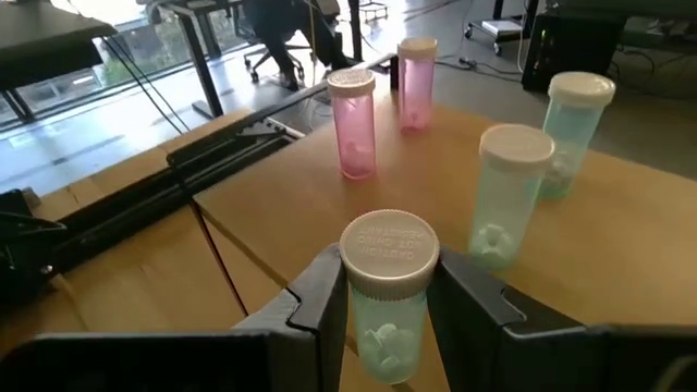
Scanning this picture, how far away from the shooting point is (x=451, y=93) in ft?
8.300

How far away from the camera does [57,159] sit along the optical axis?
2.247 m

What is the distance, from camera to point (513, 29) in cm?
294.6

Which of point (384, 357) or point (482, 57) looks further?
point (482, 57)

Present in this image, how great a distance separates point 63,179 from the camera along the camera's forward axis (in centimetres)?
205.2

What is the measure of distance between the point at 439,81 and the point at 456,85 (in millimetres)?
145

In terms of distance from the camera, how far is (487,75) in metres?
2.708

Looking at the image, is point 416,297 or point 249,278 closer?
point 416,297

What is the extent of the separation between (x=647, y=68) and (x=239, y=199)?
131.32 inches

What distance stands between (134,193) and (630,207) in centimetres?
50.9

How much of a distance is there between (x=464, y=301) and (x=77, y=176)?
2.588 meters

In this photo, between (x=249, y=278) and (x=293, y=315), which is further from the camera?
(x=249, y=278)

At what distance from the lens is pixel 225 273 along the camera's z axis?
1.174 feet

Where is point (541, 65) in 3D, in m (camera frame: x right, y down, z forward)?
(1.260, -0.885, 2.376)

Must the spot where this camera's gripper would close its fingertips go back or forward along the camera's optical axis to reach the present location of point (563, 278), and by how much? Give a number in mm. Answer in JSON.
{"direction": "forward", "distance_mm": 48}

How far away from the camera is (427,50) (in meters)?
0.220

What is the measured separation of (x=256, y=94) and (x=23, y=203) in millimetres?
2511

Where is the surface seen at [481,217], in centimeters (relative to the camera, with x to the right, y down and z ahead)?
(5.5, 0.9, 15.3)

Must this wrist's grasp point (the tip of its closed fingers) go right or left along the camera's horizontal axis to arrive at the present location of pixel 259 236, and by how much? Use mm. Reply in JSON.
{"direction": "left", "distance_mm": 62}

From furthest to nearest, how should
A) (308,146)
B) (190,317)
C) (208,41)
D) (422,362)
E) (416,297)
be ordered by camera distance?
1. (208,41)
2. (190,317)
3. (308,146)
4. (422,362)
5. (416,297)

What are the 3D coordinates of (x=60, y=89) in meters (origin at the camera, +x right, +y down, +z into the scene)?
(-2.488, -0.896, 2.933)

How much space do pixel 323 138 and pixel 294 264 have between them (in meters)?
0.119

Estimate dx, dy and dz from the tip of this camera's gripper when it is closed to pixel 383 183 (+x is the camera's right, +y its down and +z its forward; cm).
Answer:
(0.7, -2.7, 11.2)

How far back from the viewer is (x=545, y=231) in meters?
0.179

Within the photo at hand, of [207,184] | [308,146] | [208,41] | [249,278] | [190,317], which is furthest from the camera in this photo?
[208,41]

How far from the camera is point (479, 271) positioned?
0.083 m

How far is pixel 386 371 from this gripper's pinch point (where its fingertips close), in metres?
0.040
